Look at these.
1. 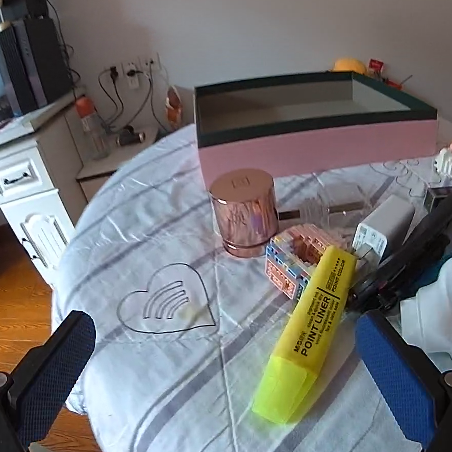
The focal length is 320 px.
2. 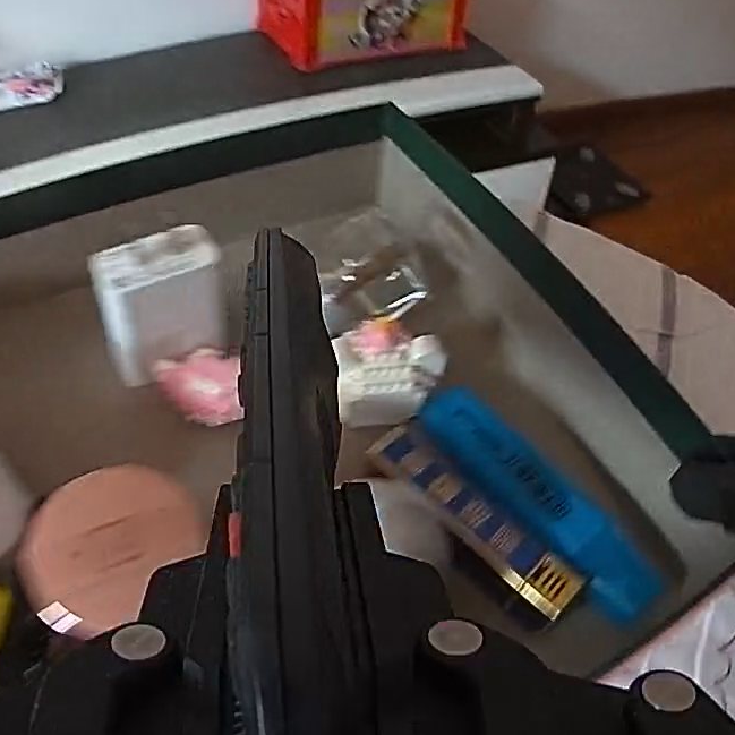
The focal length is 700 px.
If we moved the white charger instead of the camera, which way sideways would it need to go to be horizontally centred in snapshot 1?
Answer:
left
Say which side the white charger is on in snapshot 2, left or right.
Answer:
left
